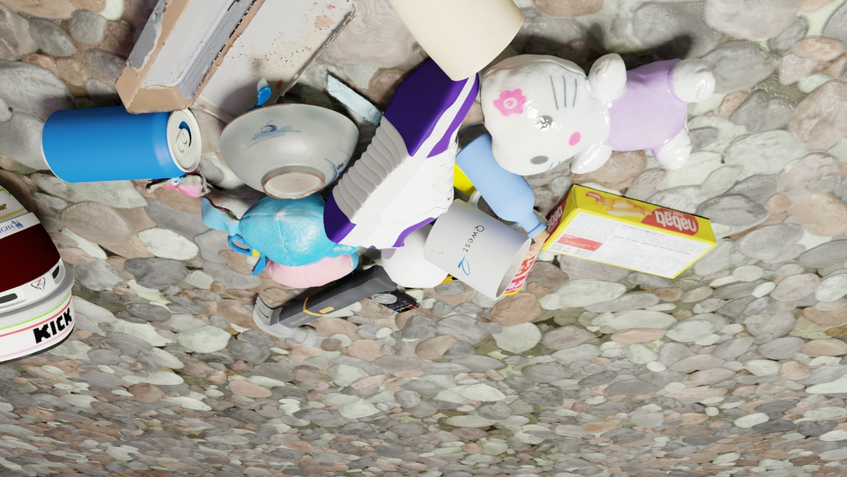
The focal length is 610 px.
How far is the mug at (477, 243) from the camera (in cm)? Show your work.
Edges: (434, 223), (517, 272)
Physical size across the view ≈ 11.2 cm
Apparent size = sqrt((517 - 434)^2 + (272 - 223)^2) = 96 px
Depth = focal length * physical size / apparent size = 610 * 11.2 / 96 = 71.2 cm
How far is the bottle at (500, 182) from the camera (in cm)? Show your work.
Edges: (467, 144), (539, 234)
Physical size across the view ≈ 12.6 cm
Apparent size = sqrt((539 - 467)^2 + (234 - 144)^2) = 115 px
Depth = focal length * physical size / apparent size = 610 * 12.6 / 115 = 66.8 cm
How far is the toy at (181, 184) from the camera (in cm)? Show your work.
Edges: (146, 191), (205, 178)
Physical size across the view ≈ 7.2 cm
Apparent size = sqrt((205 - 146)^2 + (191 - 178)^2) = 60 px
Depth = focal length * physical size / apparent size = 610 * 7.2 / 60 = 73.2 cm
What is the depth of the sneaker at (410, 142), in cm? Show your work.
Edges: (471, 75), (362, 246)
Physical size across the view ≈ 21.4 cm
Apparent size = sqrt((471 - 362)^2 + (246 - 75)^2) = 203 px
Depth = focal length * physical size / apparent size = 610 * 21.4 / 203 = 64.3 cm
